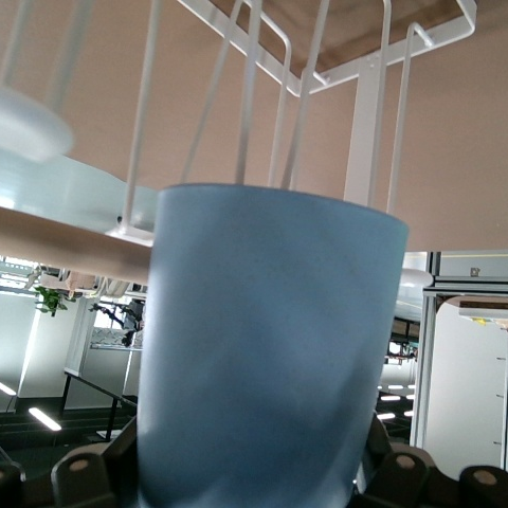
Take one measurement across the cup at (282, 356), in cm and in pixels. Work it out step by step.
True size ≈ 6.0 cm
Endpoints: (144, 341), (381, 368)
Apparent size = √((381 - 144)² + (368 - 341)²) = 239 px
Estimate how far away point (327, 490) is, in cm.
9.9
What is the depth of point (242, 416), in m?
0.089
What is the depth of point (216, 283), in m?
0.088
